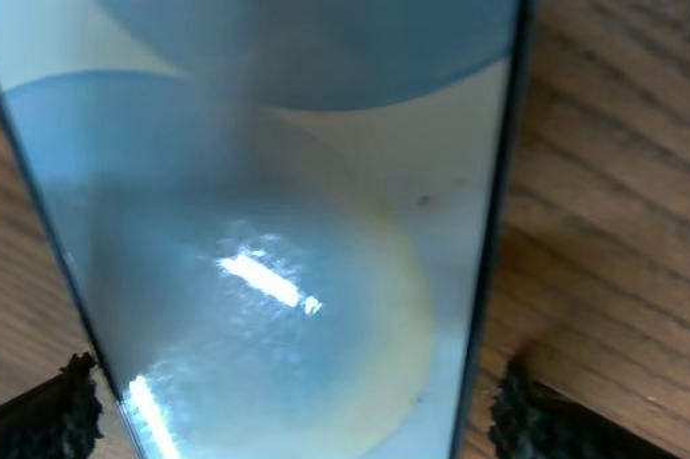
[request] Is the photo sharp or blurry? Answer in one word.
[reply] Blurry
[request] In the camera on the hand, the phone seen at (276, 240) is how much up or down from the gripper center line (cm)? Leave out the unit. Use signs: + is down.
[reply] -4.0
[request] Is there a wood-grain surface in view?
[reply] Yes, there is.
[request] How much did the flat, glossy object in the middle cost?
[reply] The photo can't show what it cost.
